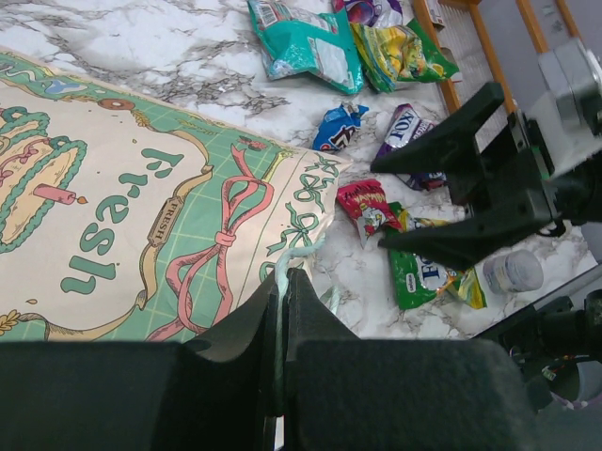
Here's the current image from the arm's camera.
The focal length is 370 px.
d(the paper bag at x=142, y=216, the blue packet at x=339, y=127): 33.1 cm
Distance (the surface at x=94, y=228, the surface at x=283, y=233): 8.6 cm
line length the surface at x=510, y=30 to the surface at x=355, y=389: 90.3 cm
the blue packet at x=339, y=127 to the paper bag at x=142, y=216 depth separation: 28.5 cm
